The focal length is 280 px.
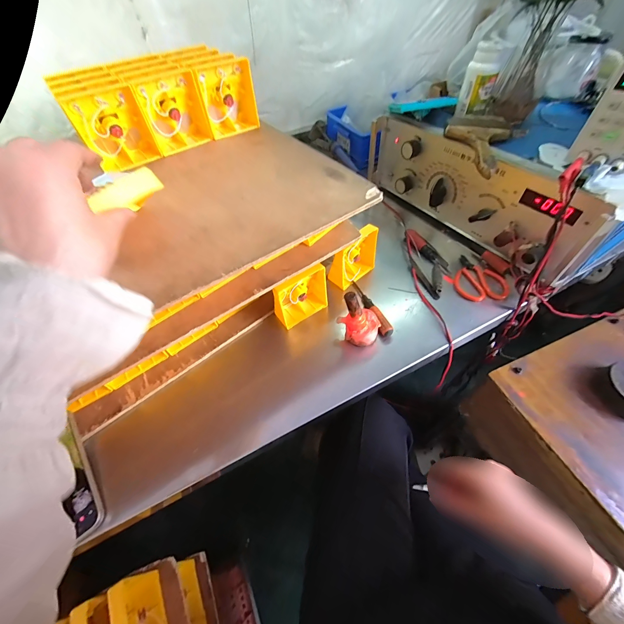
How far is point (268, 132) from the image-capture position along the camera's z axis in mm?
459

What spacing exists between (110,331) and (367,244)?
413mm

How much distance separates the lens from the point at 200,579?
1.604 feet

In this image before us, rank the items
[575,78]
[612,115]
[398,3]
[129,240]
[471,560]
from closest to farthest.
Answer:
[129,240] → [612,115] → [471,560] → [575,78] → [398,3]

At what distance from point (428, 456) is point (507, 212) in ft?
2.339

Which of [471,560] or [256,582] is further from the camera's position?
[256,582]

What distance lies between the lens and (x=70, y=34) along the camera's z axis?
20.24 inches

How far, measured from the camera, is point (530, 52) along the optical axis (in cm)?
46.5

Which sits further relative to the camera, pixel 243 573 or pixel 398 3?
pixel 243 573

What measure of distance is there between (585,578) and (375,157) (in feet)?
2.447

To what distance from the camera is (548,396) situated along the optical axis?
18.79 inches

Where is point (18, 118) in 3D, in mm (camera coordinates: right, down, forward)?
(-598, -395, 571)

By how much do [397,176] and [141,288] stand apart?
23.12 inches

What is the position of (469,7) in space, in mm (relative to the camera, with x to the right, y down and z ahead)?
(463, -897, 825)

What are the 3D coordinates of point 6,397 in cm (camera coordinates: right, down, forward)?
(-16.4, 4.6, 15.0)

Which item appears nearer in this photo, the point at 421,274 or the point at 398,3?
the point at 421,274

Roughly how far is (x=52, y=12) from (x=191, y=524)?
4.011ft

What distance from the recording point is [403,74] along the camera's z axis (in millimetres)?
866

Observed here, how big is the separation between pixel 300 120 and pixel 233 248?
28.09 inches

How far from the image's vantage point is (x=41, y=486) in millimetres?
163

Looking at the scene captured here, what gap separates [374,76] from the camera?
0.816 meters

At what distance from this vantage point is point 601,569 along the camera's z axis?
287mm

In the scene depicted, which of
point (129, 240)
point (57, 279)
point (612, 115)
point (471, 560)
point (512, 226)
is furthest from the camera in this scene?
point (512, 226)
